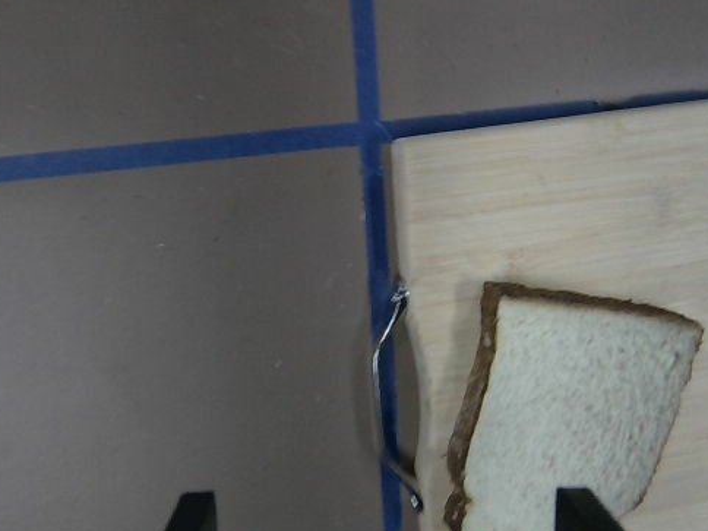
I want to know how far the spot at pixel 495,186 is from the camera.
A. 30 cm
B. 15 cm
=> A
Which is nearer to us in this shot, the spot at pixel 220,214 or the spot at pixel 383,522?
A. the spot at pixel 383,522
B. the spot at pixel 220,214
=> B
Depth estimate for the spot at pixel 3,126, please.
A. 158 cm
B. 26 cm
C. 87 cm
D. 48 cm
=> B
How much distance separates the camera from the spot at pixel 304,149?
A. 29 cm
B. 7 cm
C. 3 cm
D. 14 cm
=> A
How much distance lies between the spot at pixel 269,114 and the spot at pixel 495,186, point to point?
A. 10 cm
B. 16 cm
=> A
